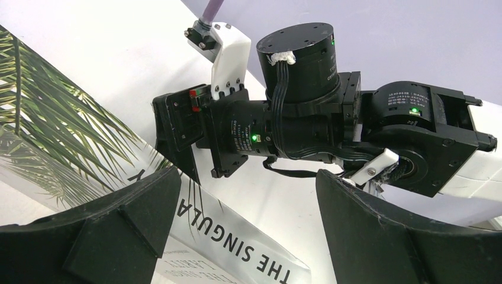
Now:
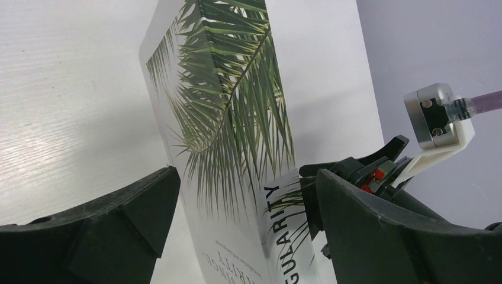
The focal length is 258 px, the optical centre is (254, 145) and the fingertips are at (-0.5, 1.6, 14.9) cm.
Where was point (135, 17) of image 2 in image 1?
out of view
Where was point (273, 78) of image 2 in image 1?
[60, 82]
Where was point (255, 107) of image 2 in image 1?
[59, 117]
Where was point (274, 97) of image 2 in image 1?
[76, 97]
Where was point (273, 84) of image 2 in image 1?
[63, 86]
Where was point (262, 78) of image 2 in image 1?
[46, 88]
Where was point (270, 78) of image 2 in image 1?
[57, 83]
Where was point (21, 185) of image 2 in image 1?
out of view
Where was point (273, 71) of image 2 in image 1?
[54, 75]
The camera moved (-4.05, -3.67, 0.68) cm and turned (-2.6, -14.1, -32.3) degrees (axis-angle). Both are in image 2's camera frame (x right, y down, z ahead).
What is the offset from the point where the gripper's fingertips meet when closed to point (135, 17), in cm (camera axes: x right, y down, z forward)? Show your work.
Match in image 1: out of view, so can't triangulate
Depth ≈ 26.7 cm
Right of the camera ≈ -12.5 cm
Down from the camera ≈ -13.4 cm
From the fingertips = (right, down, depth) - fingertips = (-12.5, -13.4, 26.7) - (-0.5, 1.6, 14.9) = (-12.0, -15.0, 11.8) cm
Is that point where the fingertips would close? no
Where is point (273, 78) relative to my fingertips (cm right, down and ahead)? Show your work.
Match in image 1: (60, 82)
Lens distortion: small
Without the rotation = (60, 82) rotated by (2.6, 14.1, 32.3) degrees = (197, 9)
Disparity in x = 197 - 273 = -76 px
Pixels from centre = 197 - 254 = -57 px
Depth = (focal length · move right - pixels from centre · move ahead) / disparity = (258 · (-4.05) - (-57) · 0.68) / (-76) = (-1044.9 - (-38.76)) / (-76) = -1006.14 / (-76) = 13.2 cm
Right of the camera = (x - centre x) · depth / focal length = (273 - 254) · 13.2 / 258 = 1.0 cm
Down from the camera = (y - centre y) · depth / focal length = (78 - 145) · 13.2 / 258 = -3.4 cm
From the fingertips = (right, down, depth) - fingertips = (1.0, -3.4, 13.2) - (-0.5, 1.6, 14.9) = (1.5, -5.0, -1.7) cm
Is that point where the fingertips would close? no
